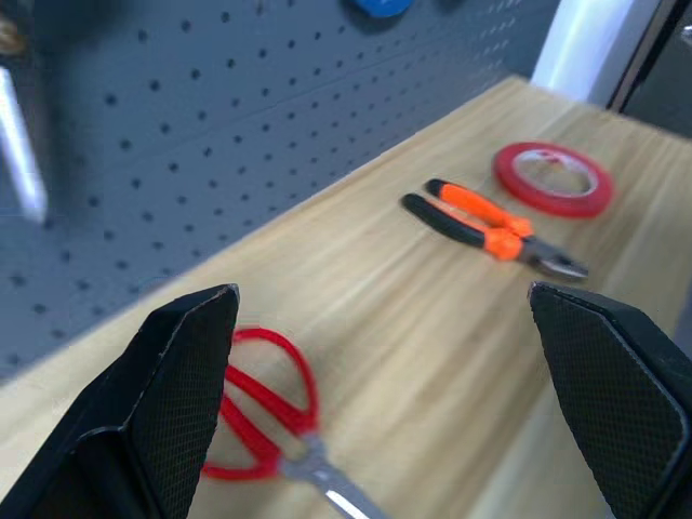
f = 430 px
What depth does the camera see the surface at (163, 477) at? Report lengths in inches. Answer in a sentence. The distance from the camera to the surface at (163, 477) is 2.6 in.
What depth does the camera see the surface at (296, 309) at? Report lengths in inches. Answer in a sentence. The distance from the camera to the surface at (296, 309) is 11.4 in.
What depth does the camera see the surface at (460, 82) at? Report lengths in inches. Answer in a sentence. The distance from the camera to the surface at (460, 82) is 18.7 in.
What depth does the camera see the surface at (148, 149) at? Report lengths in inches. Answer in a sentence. The distance from the camera to the surface at (148, 149) is 9.1 in.
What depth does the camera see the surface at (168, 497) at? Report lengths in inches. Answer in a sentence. The distance from the camera to the surface at (168, 497) is 2.6 in.
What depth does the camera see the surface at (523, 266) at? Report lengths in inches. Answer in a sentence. The distance from the camera to the surface at (523, 266) is 13.2 in.
